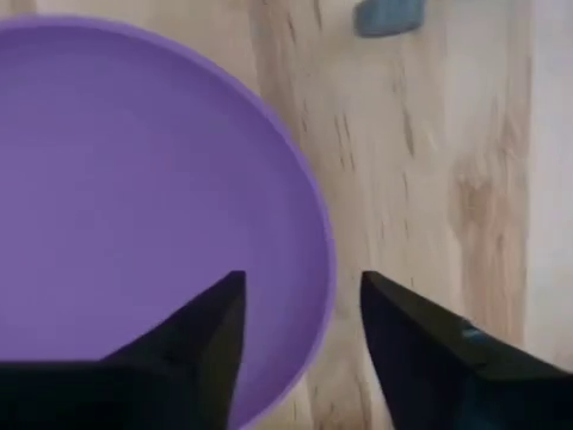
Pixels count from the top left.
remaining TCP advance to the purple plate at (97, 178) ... 7.3 centimeters
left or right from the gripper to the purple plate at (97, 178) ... Left
